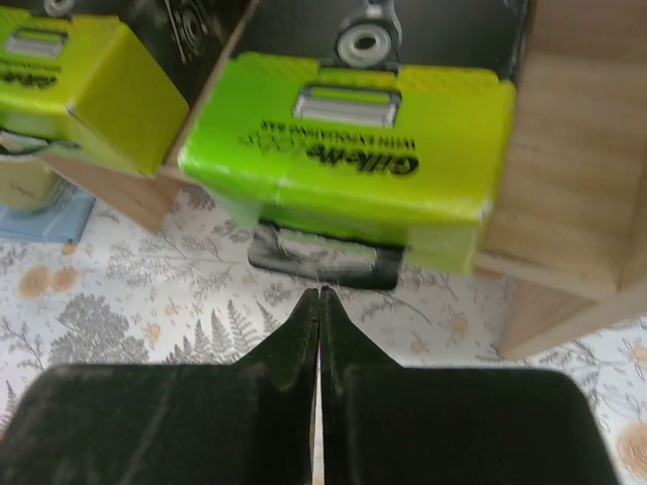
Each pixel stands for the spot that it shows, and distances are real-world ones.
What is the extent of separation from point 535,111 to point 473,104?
7.3 cm

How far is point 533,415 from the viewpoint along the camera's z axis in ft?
0.102

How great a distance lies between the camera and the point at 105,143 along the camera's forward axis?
6.69 inches

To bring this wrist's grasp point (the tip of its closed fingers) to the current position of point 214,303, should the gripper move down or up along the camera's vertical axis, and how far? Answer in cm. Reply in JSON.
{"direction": "down", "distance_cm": 3.8}

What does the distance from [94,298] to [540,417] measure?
1.593ft

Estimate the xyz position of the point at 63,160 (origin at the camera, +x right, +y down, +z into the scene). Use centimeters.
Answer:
(-21.5, -7.2, 32.5)

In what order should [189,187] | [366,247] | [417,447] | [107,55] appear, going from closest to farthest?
[417,447] < [366,247] < [107,55] < [189,187]

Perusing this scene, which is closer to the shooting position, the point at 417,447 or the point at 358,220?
the point at 417,447

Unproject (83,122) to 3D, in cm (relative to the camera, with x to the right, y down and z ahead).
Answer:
(-9.6, -5.0, 15.7)

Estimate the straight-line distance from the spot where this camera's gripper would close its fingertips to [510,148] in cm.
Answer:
10.0

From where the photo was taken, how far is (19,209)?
473 millimetres

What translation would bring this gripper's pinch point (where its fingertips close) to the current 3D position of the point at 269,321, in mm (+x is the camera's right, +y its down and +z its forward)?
(-51, 53, 234)

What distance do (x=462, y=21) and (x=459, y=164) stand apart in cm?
5.2

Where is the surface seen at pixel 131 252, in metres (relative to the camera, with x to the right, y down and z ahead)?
(-0.216, 0.006, 0.445)

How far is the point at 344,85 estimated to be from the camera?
128mm

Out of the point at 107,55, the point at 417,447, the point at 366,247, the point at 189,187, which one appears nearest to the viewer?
the point at 417,447

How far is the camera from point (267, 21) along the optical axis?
0.145 m

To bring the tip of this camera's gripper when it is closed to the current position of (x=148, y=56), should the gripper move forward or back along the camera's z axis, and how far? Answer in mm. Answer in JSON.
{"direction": "forward", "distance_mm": 26}

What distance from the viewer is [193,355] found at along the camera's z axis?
38.7cm

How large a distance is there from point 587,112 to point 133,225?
44.3cm

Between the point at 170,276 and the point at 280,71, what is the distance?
1.105ft

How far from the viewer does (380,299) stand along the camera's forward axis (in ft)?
1.212

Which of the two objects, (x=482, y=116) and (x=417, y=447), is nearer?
(x=417, y=447)

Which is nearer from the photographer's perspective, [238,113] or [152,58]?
[238,113]

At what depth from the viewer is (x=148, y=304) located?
41.7 centimetres

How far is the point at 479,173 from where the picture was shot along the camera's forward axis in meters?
0.106

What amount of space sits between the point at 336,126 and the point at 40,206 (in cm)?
50.0
